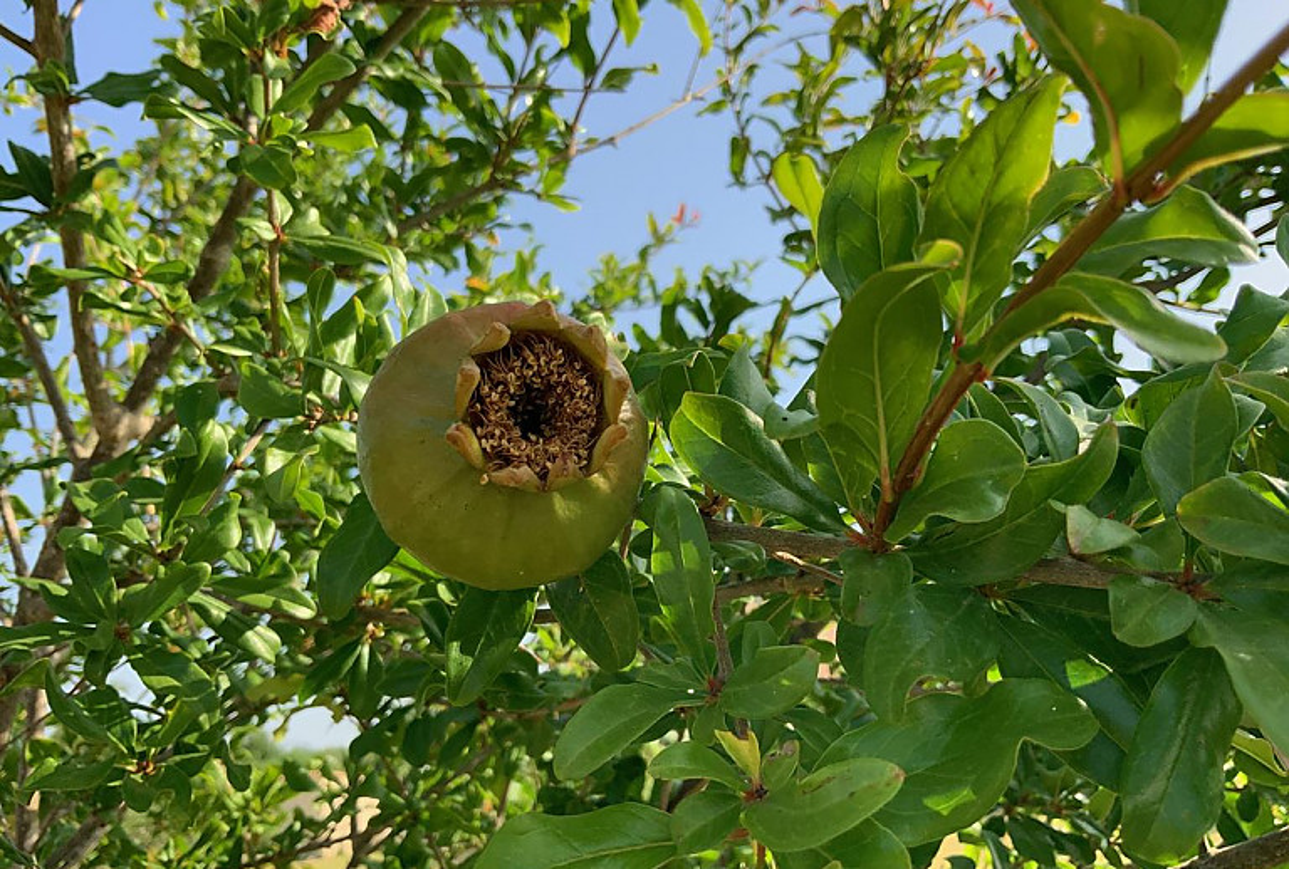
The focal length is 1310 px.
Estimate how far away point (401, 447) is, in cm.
30.4
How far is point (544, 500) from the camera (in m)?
0.309
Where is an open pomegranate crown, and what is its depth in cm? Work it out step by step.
Location: (539, 401)
Opposite edges: (495, 482), (581, 324)
Apparent size = sqrt((581 - 495)^2 + (482 - 324)^2) = 180 px
Actual size: about 4.4 cm
Depth = focal length * actual size / apparent size = 1310 * 4.4 / 180 = 32.0 cm
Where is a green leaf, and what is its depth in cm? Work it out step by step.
Location: (964, 750)
Opposite edges: (819, 764), (1078, 703)
Apparent size = sqrt((1078 - 819)^2 + (764 - 703)^2) = 266 px
Actual size: about 5.3 cm
Depth = focal length * actual size / apparent size = 1310 * 5.3 / 266 = 26.1 cm
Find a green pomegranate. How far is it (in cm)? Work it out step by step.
Location: (502, 447)
Opposite edges: (371, 383), (633, 507)
Apparent size = sqrt((633 - 371)^2 + (507 - 383)^2) = 290 px
Actual size: about 6.9 cm
Depth = focal length * actual size / apparent size = 1310 * 6.9 / 290 = 31.2 cm
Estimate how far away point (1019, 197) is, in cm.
24.7
